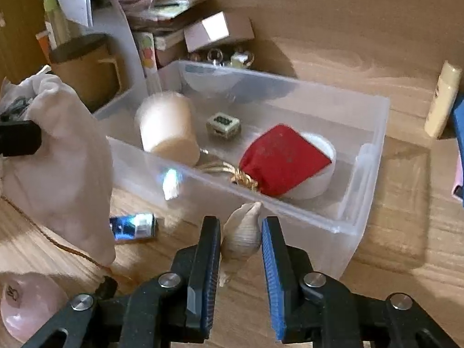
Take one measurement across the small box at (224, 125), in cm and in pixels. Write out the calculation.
Physical size ≈ 3.9 cm
Opposite edges: (208, 120), (239, 131)
Size in pixels = √((239 - 208)² + (131 - 120)²) = 33 px
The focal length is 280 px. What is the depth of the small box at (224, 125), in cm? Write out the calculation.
Distance from the camera = focal length · physical size / size in pixels = 280 · 3.9 / 33 = 33.1 cm
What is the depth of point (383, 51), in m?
0.32
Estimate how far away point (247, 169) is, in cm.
24.0
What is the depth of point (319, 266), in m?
0.18
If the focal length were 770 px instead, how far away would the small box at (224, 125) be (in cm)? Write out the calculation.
Distance from the camera = focal length · physical size / size in pixels = 770 · 3.9 / 33 = 91.0 cm
